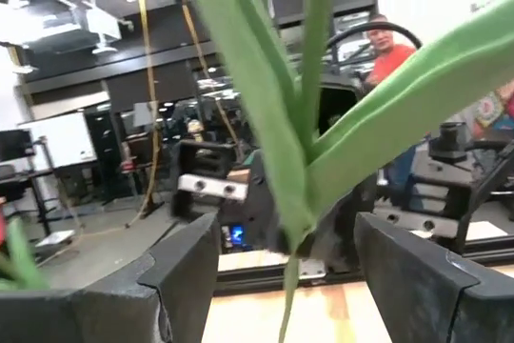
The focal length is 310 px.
Which half of the photo should I crop off to remove the broad green leaf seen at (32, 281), left or right? Format: JSON
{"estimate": "left"}
After a quarter turn to the left, which edge would the broad green leaf be closer to, the top or bottom? Format: JSON
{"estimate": "bottom"}
